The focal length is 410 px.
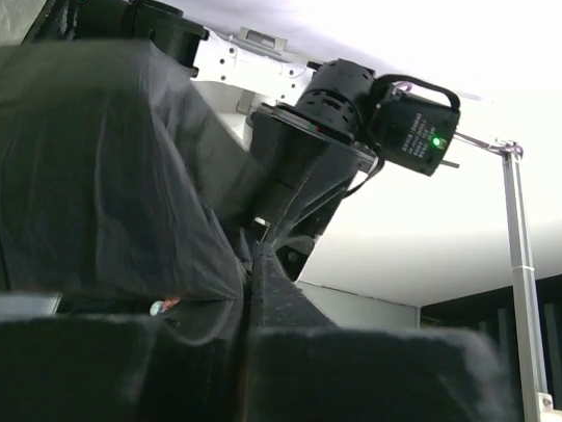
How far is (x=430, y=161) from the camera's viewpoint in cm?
30.5

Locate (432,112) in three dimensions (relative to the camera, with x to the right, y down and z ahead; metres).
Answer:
(0.112, -0.073, 0.301)

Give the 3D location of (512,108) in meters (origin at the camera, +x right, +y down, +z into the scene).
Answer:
(0.539, -0.238, 0.944)

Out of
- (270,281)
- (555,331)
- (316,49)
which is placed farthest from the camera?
(555,331)

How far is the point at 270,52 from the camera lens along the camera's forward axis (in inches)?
33.61

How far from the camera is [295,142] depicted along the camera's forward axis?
231 millimetres

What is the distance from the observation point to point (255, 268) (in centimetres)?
11.2

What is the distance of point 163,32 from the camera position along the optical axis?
0.461 meters

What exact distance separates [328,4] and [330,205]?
24.37 inches

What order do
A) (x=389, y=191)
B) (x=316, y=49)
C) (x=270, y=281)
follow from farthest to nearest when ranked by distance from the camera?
1. (x=389, y=191)
2. (x=316, y=49)
3. (x=270, y=281)

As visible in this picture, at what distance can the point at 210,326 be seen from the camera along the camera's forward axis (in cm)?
7.3

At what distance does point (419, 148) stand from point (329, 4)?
563 millimetres

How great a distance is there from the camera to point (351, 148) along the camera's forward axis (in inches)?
9.64

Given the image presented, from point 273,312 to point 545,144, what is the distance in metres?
1.201

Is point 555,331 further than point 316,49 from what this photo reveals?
Yes

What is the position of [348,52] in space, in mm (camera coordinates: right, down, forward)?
(143, -336, 855)

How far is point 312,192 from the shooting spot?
0.221 m

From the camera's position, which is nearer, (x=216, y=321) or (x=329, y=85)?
(x=216, y=321)

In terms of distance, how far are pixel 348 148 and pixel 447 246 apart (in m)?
1.810

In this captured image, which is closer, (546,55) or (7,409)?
(7,409)

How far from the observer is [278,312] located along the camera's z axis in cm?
8.2

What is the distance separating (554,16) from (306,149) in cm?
73.8

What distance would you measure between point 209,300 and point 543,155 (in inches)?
49.12
